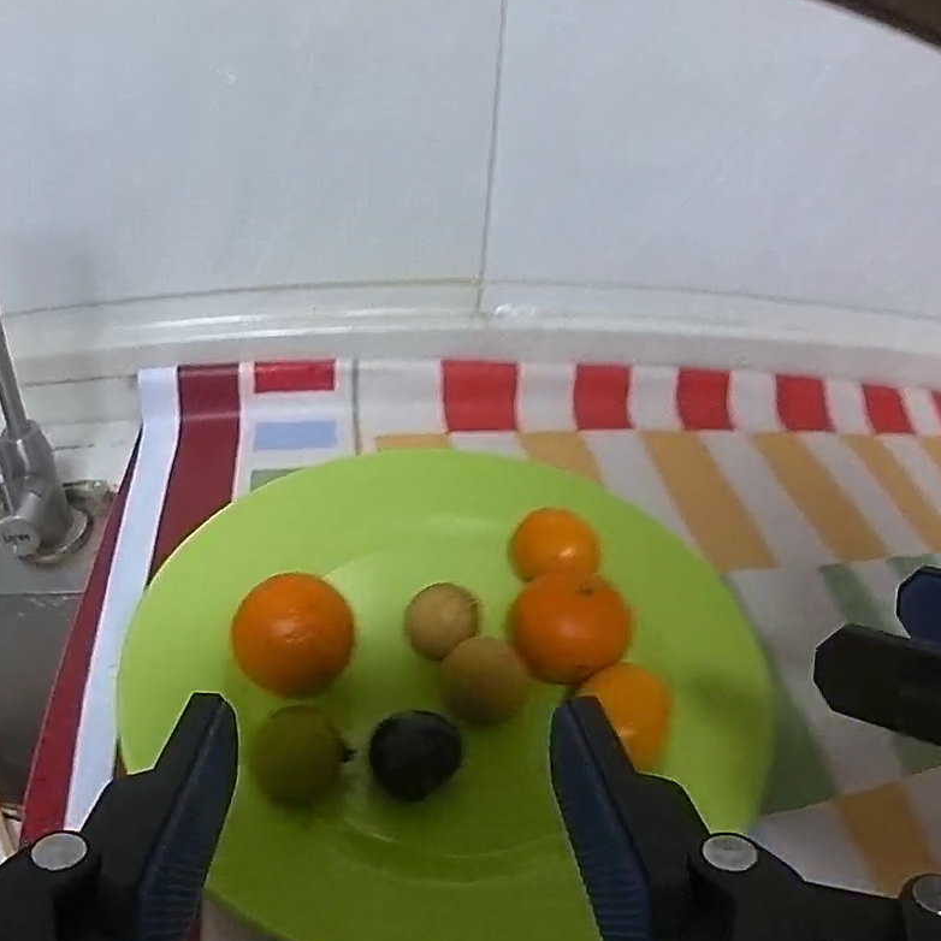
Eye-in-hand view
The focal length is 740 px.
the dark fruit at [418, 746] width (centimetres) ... 2.8
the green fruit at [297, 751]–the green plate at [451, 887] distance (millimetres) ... 58
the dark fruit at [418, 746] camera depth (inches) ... 8.0
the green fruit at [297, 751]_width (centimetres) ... 2.8
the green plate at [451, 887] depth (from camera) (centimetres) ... 18.6
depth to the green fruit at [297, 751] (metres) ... 0.202
